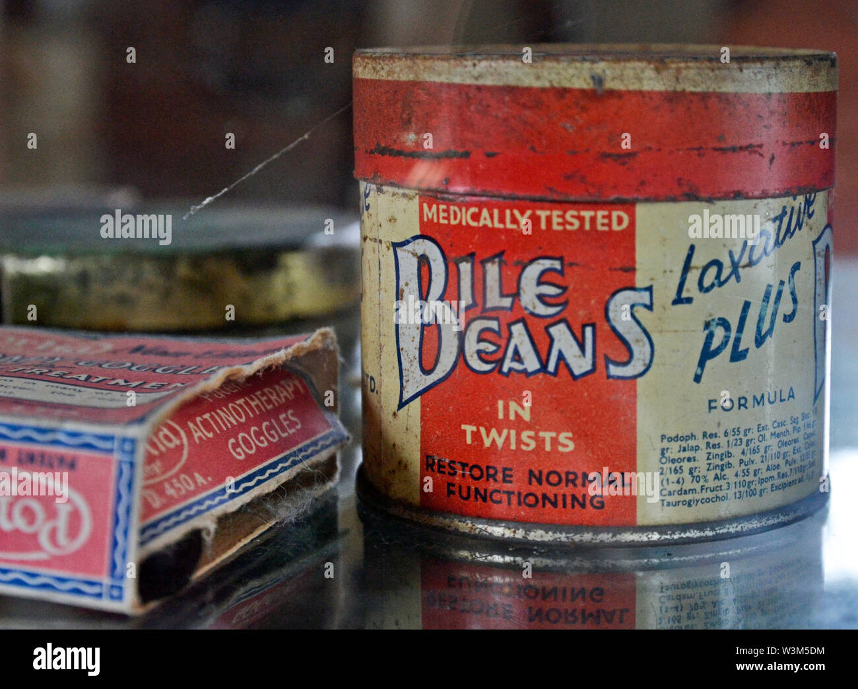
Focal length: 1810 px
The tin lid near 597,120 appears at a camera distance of 29.4 cm.
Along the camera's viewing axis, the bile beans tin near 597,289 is 29.9 cm out.
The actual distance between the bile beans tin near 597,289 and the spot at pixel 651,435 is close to 2.6 cm.
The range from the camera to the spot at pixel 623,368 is 30.1 cm.
